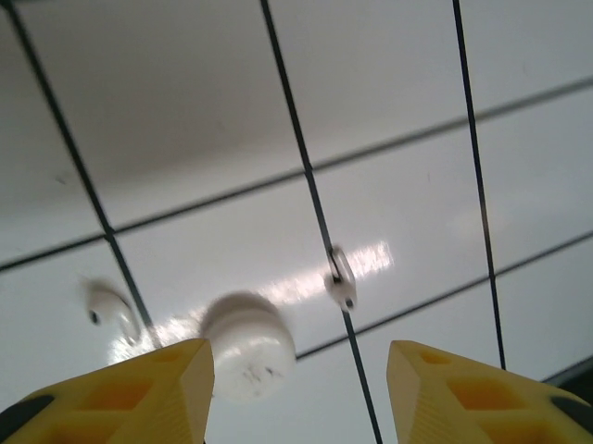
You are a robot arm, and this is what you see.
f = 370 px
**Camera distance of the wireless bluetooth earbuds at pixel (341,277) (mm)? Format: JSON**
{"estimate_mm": 202}

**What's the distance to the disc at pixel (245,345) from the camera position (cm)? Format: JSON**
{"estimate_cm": 17.8}

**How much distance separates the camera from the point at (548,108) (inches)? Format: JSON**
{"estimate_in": 8.5}

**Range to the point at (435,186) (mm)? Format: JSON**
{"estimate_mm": 208}

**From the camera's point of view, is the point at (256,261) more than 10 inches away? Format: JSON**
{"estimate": false}

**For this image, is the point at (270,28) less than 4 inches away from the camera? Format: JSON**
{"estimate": false}

